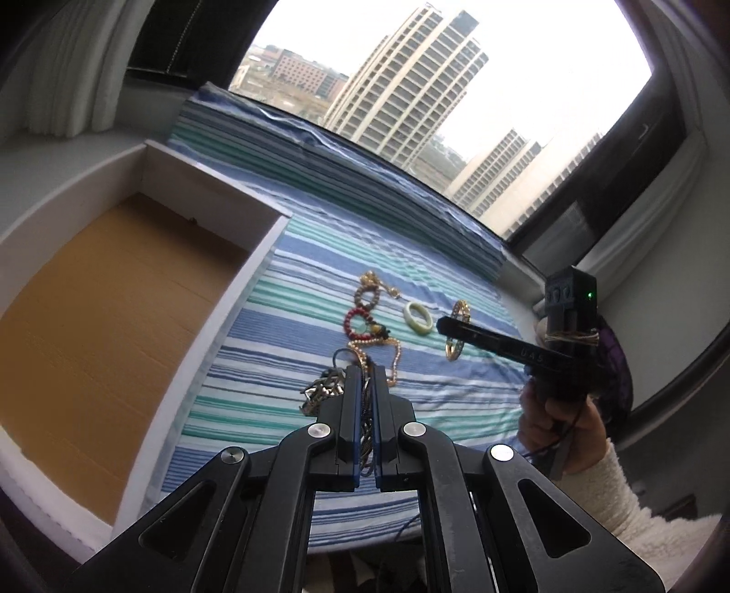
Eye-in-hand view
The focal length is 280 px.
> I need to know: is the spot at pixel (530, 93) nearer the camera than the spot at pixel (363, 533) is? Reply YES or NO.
NO
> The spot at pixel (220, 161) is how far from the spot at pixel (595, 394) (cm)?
79.8 cm
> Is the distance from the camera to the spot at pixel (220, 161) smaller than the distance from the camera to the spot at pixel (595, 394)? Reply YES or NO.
NO
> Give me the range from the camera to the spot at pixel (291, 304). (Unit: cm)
43.1 cm
